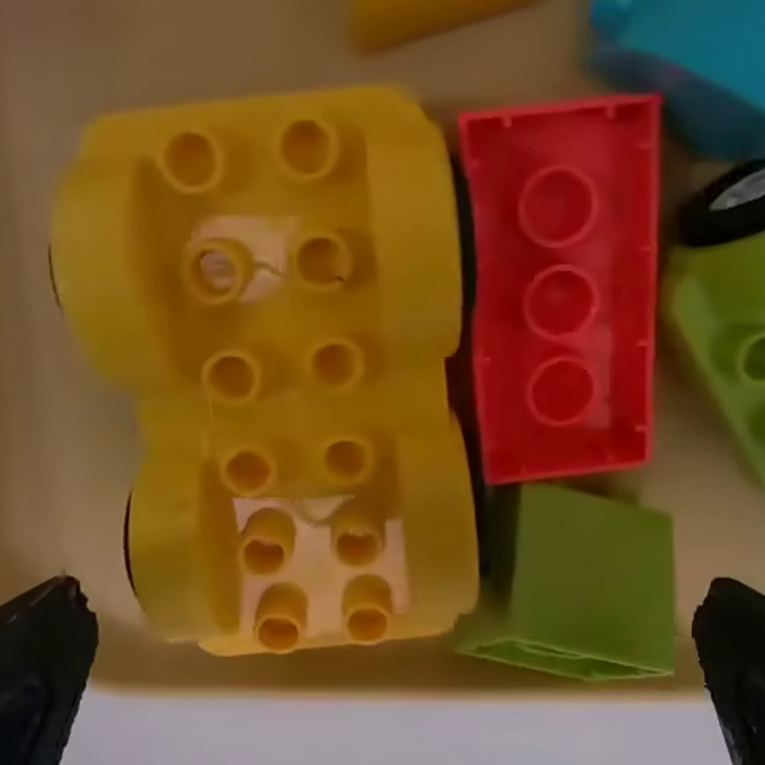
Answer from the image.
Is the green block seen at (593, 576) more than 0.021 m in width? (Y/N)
Y.
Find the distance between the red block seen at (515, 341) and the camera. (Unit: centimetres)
~11 cm.
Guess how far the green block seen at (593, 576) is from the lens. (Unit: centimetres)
~11 cm.
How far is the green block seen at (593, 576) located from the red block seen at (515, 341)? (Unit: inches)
~2 in.
